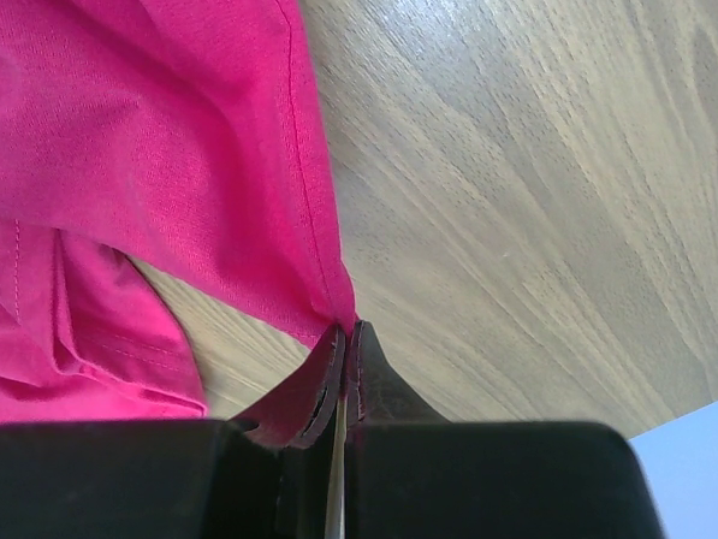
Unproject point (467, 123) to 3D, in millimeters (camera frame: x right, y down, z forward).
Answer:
(42, -56, 181)

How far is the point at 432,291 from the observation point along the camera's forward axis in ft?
0.779

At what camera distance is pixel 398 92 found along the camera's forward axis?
6.71 inches

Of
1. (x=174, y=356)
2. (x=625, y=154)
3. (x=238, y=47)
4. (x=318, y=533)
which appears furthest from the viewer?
(x=174, y=356)

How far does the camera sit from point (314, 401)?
86mm

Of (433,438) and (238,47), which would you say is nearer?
(433,438)

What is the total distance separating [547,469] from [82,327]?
222 mm

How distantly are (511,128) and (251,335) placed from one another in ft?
0.513

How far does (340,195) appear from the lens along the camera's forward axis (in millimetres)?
196

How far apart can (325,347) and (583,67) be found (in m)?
0.140

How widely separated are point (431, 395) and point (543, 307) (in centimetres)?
9.0

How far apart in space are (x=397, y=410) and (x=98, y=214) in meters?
0.144

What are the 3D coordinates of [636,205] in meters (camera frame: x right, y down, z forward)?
(0.128, -0.030, 0.215)

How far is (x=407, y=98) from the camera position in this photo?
0.172 metres

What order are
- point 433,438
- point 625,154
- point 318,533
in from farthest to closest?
point 625,154, point 318,533, point 433,438

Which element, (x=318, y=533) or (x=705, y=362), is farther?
(x=705, y=362)

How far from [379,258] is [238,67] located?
101 mm

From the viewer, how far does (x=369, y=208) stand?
20.1 cm

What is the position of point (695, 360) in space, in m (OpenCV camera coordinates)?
(0.219, 0.059, 0.302)

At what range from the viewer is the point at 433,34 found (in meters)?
0.159

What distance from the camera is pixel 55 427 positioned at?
35mm

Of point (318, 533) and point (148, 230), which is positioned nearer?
point (318, 533)

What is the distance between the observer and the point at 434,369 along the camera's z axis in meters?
0.278
